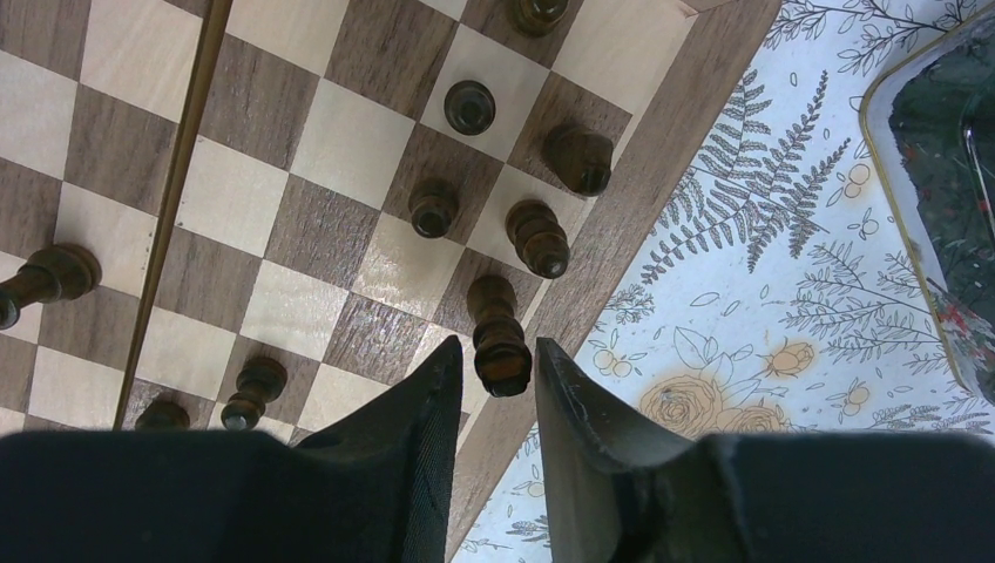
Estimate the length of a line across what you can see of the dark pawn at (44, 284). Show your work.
Actual span ≈ 1.6 cm
Edge pixels: (31, 255), (52, 302)
Span in the image = √((52 - 31)² + (302 - 255)²) = 51 px
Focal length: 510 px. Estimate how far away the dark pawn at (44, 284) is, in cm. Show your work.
Depth = focal length × actual span / span in the image = 510 × 1.6 / 51 = 16.0 cm
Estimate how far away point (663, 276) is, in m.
0.21
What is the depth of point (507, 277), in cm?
17.7
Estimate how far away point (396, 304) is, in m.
0.18
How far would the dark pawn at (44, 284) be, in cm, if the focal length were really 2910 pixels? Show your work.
Depth = focal length × actual span / span in the image = 2910 × 1.6 / 51 = 91.3 cm
